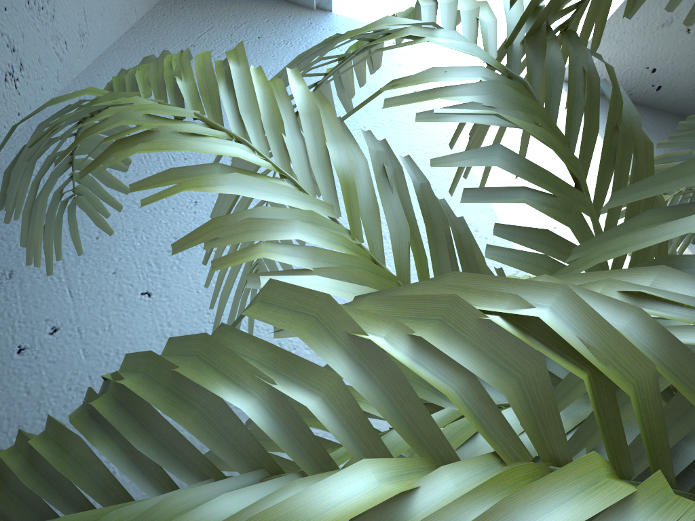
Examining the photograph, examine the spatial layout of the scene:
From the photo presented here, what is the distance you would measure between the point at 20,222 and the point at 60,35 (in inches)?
16.9

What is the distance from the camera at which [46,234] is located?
0.59 m

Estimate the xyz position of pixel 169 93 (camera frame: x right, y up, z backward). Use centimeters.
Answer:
(-11, 11, -38)

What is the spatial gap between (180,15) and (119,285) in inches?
35.2

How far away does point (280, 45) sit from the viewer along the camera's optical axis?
1.54 meters

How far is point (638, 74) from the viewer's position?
1.56 meters

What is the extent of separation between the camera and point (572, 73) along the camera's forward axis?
0.37 m

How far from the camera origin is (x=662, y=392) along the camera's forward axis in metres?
0.25

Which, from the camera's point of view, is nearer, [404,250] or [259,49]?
[404,250]

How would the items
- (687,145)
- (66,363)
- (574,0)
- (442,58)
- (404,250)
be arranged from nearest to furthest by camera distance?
(404,250) < (687,145) < (66,363) < (442,58) < (574,0)

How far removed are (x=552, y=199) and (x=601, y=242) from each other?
8cm

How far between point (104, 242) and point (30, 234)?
1.49 ft

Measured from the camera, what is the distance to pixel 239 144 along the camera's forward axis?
35 centimetres

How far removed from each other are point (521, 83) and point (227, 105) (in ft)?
0.58

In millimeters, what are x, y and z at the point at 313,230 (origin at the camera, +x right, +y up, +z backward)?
(-19, 16, -326)

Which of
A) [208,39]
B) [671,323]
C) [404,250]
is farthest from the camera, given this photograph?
[208,39]

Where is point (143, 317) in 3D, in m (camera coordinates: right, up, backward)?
(-0.31, -0.09, -0.93)

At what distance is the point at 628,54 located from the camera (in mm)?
1493

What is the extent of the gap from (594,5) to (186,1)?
1.43 m

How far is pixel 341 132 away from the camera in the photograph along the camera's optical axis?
354 mm

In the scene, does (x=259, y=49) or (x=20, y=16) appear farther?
(x=259, y=49)

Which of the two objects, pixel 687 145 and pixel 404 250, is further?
pixel 687 145

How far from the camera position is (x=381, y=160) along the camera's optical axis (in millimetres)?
366
